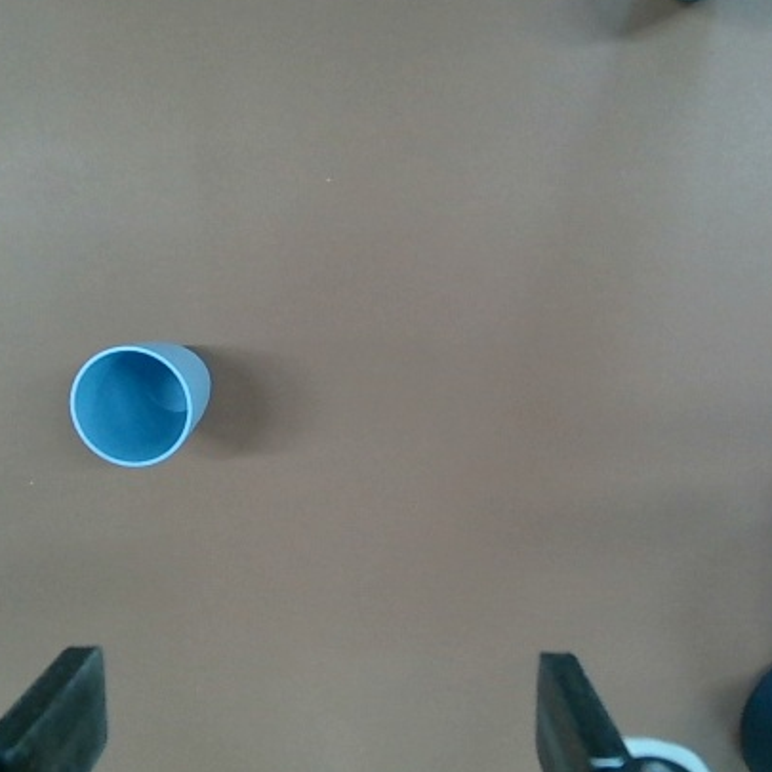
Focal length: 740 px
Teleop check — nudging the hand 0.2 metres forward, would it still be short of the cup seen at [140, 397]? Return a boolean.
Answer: True
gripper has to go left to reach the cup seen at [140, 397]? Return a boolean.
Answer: True
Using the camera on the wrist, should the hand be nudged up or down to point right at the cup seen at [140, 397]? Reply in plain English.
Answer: Shift up.
